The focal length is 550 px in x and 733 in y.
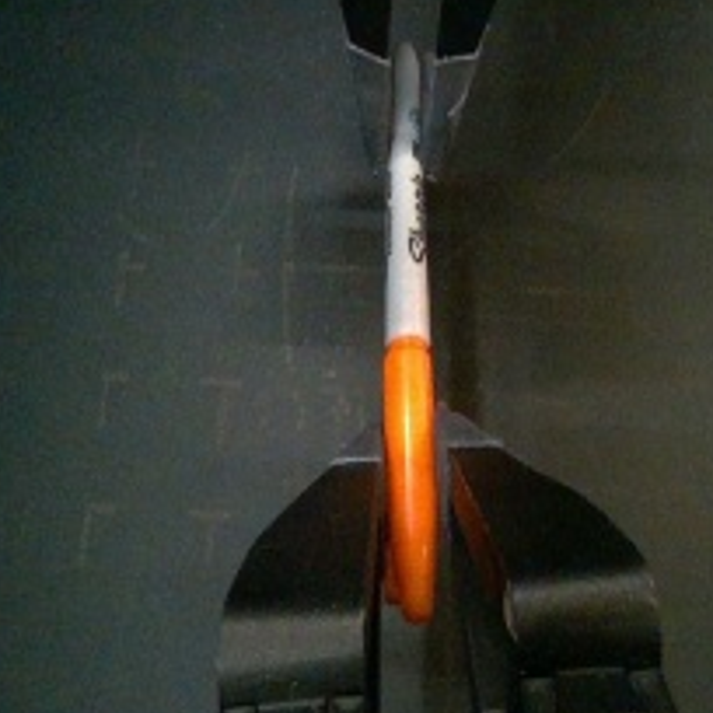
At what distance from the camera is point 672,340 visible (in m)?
0.22

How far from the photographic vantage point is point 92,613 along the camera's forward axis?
8.38 inches

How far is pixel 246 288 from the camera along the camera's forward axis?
0.786 ft

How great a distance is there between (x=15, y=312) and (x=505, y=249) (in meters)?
0.21

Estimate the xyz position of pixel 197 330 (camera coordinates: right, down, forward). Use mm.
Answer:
(-67, -8, 237)

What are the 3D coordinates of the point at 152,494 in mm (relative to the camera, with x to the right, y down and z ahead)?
(-81, 41, 221)

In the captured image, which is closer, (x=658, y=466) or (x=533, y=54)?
(x=658, y=466)

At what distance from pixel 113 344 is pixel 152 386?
23 millimetres

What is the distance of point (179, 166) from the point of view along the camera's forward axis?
0.26 meters

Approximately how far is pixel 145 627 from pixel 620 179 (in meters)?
0.24

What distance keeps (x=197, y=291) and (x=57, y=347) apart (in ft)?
0.20

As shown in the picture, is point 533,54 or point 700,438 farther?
point 533,54

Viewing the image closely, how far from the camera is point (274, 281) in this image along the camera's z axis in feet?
0.79

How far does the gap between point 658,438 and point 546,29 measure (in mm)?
157

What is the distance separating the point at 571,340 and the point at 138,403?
181 mm

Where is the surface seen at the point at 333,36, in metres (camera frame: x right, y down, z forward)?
(-0.011, -0.117, 0.267)

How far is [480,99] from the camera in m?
0.26

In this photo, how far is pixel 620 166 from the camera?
0.797 ft

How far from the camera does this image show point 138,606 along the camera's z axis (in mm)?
212

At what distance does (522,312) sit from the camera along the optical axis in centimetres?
23.0
